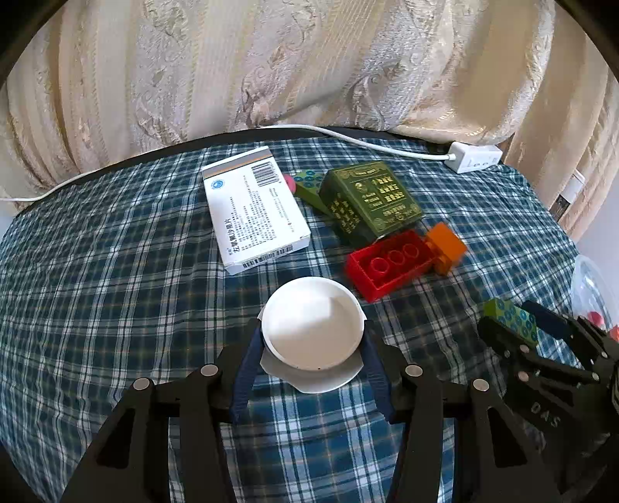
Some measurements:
pixel (243, 450) or pixel (488, 362) nearer camera: pixel (243, 450)
lens-to-pixel (301, 409) distance (millimetres): 115
pixel (331, 216) camera distance (millimetres): 211
pixel (301, 146) to pixel (331, 216) straight line (millimetres): 151
pixel (185, 329) distance from viewpoint (millimetres): 138
camera range to pixel (301, 146) (millimetres): 300
